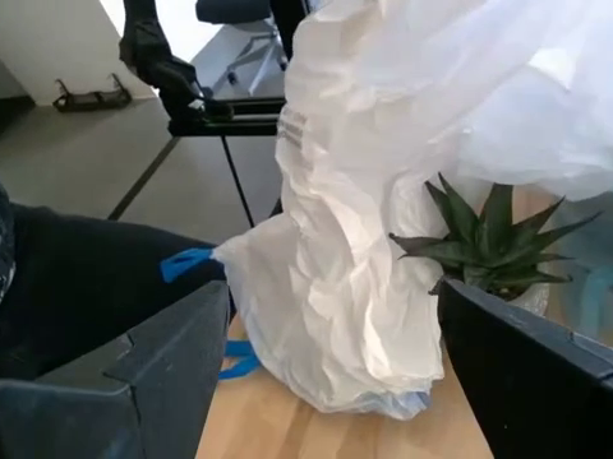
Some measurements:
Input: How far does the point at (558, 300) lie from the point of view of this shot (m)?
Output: Roughly 0.313 meters.
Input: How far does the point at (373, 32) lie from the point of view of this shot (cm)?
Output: Close to 20.9 centimeters.
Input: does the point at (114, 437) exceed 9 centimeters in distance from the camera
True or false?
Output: False
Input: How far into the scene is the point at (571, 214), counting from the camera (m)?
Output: Estimated at 0.266 meters.
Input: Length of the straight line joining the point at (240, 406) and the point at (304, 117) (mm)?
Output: Around 246 millimeters.
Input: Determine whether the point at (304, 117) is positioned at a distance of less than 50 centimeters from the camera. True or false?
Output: True
